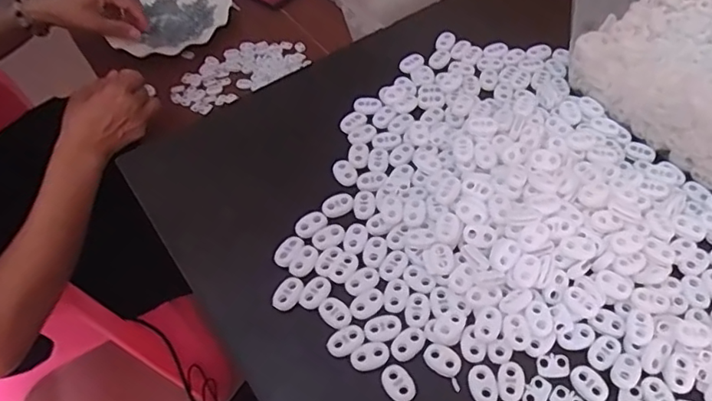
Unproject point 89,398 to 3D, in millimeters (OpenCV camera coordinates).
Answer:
(-507, 381, 1123)

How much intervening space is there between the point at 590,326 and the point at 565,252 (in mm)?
47

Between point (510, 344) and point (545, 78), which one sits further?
point (545, 78)

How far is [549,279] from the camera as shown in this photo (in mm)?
329

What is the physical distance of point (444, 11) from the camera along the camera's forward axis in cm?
54.4

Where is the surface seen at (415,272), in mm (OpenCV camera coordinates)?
(39, 46, 354)

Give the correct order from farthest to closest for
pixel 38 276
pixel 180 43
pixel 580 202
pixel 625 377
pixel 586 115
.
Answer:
pixel 180 43 → pixel 38 276 → pixel 586 115 → pixel 580 202 → pixel 625 377

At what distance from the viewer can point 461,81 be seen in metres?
0.449

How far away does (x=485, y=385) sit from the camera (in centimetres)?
30.8

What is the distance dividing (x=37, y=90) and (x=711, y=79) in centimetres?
106.0

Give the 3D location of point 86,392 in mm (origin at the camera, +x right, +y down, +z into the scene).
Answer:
(-511, 371, 1122)

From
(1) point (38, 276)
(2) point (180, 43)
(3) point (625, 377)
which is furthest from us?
(2) point (180, 43)

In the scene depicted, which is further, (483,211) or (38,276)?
(38,276)

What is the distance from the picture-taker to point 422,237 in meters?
0.363

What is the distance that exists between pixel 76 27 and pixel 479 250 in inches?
34.39

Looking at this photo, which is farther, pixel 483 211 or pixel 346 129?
pixel 346 129

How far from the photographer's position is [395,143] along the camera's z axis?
1.379 ft

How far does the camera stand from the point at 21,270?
0.605 meters

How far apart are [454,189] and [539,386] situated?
0.449 ft

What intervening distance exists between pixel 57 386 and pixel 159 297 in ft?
1.398

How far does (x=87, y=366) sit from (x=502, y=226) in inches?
39.86

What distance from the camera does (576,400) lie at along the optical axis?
0.298 meters

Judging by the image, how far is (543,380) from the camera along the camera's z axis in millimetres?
306
